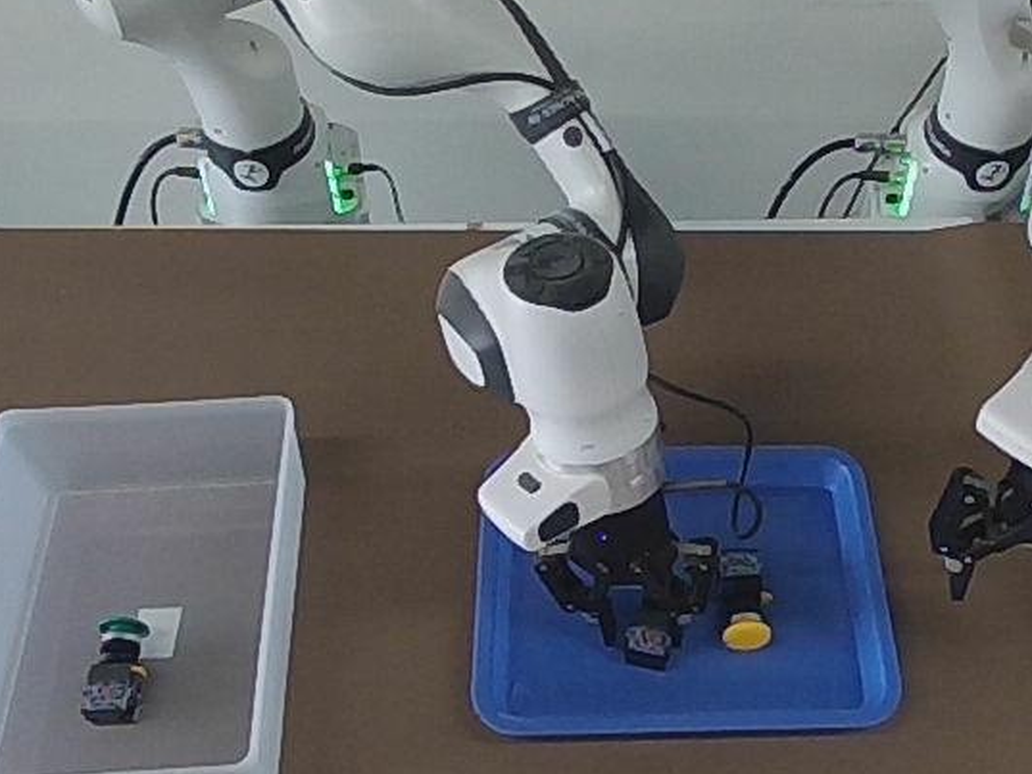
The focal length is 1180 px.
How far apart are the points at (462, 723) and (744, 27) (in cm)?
124.4
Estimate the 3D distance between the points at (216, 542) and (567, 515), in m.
0.390
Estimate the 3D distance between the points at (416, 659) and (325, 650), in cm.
7.5
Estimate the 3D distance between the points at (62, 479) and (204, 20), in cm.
45.3
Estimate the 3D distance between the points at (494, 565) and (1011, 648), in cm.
43.1
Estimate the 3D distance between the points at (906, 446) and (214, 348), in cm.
66.6
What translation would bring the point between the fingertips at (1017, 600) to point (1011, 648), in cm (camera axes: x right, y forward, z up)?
3.5, 12.2, -5.4
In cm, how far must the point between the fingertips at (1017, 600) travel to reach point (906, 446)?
27.1
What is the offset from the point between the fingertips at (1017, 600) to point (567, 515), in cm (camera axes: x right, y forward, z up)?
-31.9, -6.5, 6.4
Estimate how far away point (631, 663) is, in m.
0.945
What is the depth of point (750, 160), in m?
1.990
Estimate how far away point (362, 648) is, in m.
0.957
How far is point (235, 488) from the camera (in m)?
1.041
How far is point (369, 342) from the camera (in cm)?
114.9
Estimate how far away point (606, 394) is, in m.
0.737
